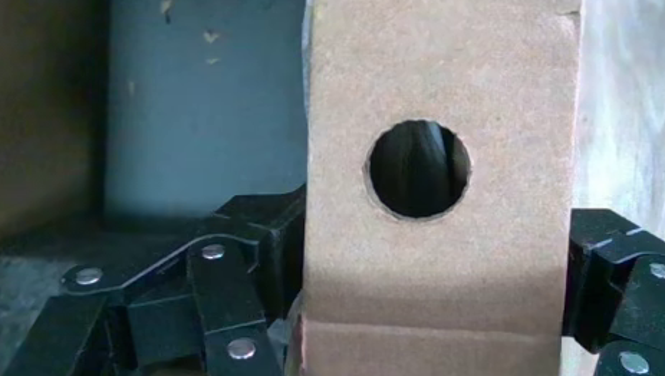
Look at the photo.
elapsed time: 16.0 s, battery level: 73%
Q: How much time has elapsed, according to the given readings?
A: The elapsed time is 16.0 s.
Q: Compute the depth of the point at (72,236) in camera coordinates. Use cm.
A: 43.9 cm
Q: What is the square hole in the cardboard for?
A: The hole in the cardboard is round, not square, and the photo doesn't show what it's for.
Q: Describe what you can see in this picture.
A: A piece of brown cardboard with a hole cut through it sits between the black jaws of a gripper, with a flat blue-grey surface to the left and a pale surface to the right.
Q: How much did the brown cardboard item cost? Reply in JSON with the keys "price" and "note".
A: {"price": null, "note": "The price can't be told from the photo."}
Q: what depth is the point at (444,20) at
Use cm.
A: 11.4 cm
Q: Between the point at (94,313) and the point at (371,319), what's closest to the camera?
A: The point at (94,313)
